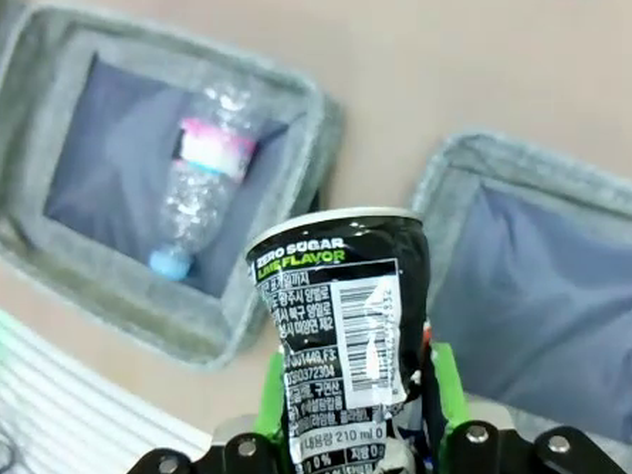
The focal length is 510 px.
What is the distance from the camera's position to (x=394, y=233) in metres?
0.124

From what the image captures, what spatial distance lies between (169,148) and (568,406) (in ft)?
1.299

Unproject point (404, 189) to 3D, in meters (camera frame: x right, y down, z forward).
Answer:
(0.068, -0.037, 0.397)

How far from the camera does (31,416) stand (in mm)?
650

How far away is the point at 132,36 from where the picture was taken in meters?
0.396

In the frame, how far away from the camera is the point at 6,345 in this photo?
0.653 meters

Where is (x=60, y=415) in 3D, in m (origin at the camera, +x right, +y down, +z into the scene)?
(-0.362, 0.246, 0.640)

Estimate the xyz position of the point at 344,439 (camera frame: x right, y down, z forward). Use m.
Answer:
(0.007, 0.050, 0.123)

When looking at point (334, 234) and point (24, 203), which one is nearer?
point (334, 234)

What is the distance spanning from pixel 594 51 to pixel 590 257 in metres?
0.168

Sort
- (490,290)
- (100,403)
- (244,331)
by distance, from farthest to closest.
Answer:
(100,403), (490,290), (244,331)

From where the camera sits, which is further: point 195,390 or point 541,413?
point 195,390

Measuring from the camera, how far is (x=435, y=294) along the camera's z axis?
38.8cm

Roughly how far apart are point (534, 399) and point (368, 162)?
0.232 m

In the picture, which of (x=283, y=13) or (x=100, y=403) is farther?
(x=100, y=403)

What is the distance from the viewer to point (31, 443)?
652mm

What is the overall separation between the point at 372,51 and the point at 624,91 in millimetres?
209

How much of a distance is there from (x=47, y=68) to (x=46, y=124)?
2.09 inches

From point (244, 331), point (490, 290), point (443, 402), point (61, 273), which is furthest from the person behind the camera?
point (61, 273)

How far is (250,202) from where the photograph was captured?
16.42 inches

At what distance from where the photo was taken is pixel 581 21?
36.2 cm

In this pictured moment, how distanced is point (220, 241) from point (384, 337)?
314mm

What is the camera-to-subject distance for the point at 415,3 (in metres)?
0.388
